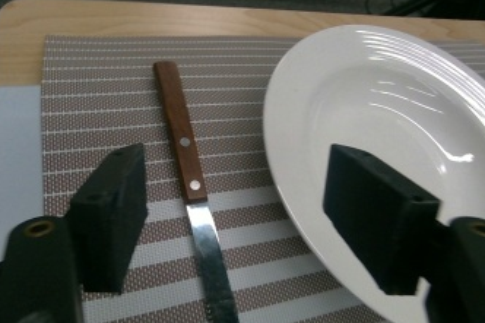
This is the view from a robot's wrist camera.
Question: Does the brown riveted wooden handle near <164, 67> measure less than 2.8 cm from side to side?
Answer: yes

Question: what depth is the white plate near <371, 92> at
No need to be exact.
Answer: 24 cm, roughly.

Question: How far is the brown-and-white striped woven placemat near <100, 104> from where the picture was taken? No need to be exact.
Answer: About 20 cm from the camera.

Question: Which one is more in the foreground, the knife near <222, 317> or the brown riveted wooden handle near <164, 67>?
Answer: The closer one is the knife.

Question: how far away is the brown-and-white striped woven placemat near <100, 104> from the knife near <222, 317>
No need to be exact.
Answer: About 15 cm.

